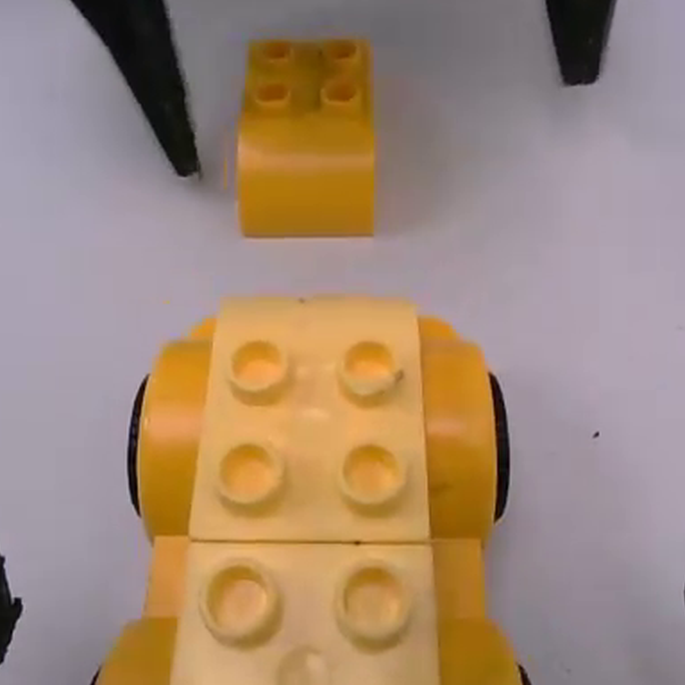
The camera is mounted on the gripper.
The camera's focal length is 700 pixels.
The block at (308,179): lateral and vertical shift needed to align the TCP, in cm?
left by 0.9 cm; up by 3.0 cm

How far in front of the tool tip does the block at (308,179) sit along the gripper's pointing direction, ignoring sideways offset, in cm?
approximately 8.6 cm

